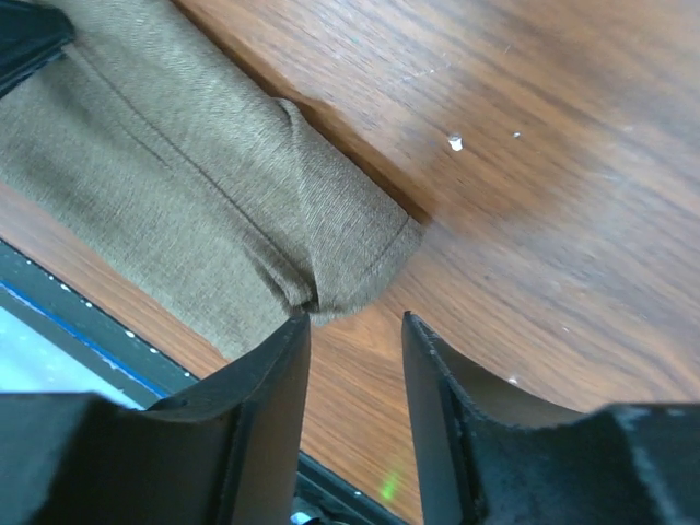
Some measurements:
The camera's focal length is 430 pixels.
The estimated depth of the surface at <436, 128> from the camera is 0.154m.
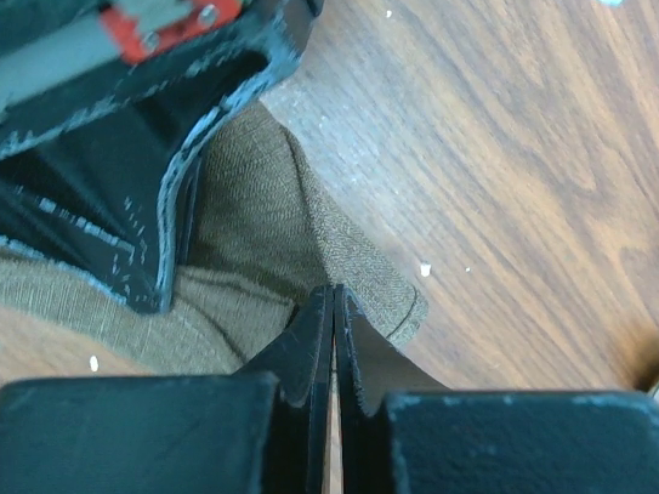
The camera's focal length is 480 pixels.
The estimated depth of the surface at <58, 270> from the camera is 0.167m.
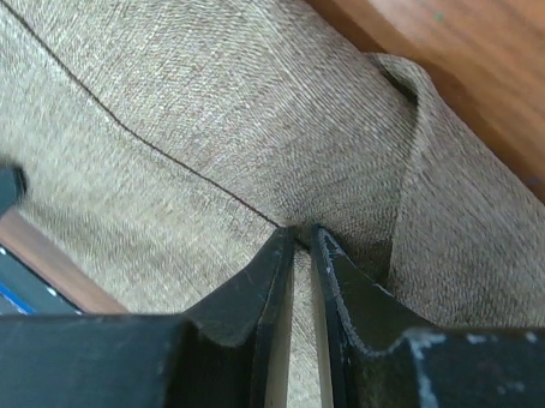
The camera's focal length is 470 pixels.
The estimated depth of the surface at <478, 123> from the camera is 0.104m.
